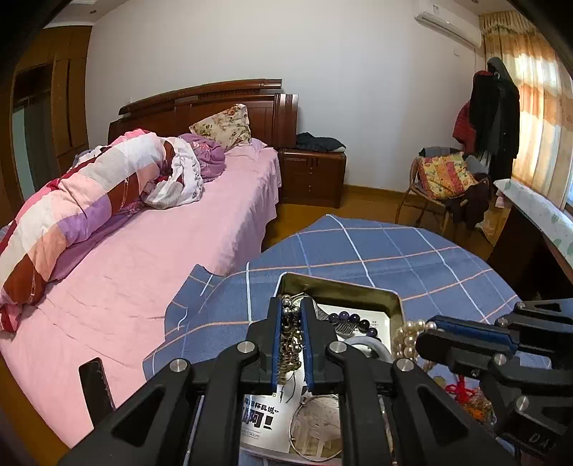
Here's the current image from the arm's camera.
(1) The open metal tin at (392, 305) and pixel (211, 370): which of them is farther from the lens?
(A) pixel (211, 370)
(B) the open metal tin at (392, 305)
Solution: (B)
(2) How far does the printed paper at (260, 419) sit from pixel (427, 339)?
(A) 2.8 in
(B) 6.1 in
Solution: (B)
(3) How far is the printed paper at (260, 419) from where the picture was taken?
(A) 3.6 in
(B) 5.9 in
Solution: (B)
